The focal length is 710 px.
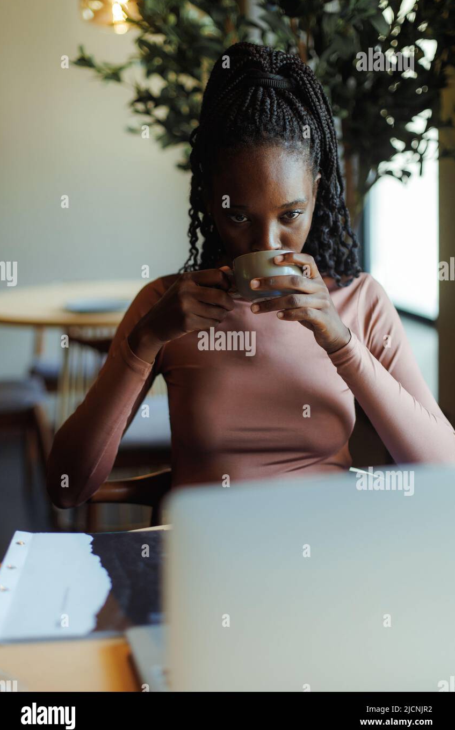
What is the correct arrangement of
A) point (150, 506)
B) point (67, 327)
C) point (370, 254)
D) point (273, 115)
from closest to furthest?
point (273, 115) → point (150, 506) → point (67, 327) → point (370, 254)

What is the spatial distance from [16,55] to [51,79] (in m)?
0.22

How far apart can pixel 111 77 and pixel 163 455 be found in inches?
42.3

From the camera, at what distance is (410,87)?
1548 mm

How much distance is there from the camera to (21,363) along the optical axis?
4.31m

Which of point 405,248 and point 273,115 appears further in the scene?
point 405,248

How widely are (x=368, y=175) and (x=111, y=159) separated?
9.24 feet

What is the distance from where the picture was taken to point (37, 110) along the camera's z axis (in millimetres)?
4077

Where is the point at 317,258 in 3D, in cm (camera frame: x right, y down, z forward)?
(16, -19, 129)

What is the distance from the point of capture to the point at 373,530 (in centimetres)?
53

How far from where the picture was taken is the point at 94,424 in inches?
44.8

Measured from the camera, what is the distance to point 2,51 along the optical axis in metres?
3.97

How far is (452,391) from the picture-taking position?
68.5 inches

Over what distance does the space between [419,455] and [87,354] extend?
273 centimetres

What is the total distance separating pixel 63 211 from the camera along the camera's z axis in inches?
165

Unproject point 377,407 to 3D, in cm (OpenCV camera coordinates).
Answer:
(23, 7, 109)

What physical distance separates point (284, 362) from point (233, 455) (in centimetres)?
18

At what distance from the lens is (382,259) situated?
130 inches

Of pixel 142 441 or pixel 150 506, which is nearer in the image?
pixel 150 506

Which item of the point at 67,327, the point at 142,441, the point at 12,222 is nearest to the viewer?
the point at 142,441

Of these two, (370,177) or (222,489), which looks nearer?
(222,489)

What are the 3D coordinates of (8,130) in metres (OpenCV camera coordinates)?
(-1.24, -1.33, 4.06)

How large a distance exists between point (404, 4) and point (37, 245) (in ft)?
9.84
